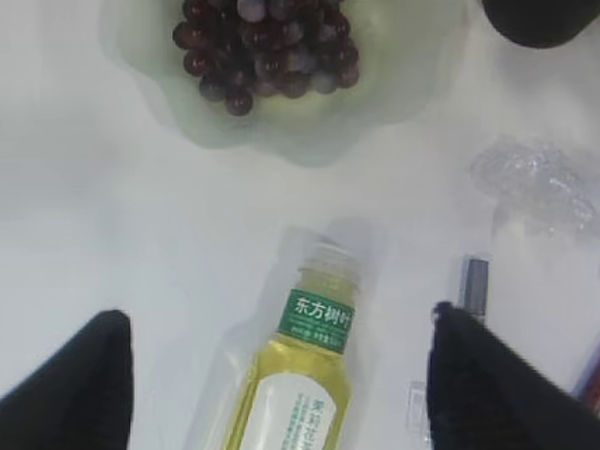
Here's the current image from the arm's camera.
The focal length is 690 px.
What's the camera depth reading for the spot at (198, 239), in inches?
17.7 inches
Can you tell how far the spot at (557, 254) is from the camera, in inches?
18.4 inches
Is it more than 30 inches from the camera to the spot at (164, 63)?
no
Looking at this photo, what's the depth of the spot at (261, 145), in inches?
18.2 inches
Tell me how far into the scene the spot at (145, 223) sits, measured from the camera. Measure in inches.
17.7 inches
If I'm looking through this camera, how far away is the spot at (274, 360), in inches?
15.3 inches
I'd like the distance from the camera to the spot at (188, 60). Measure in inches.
17.1 inches
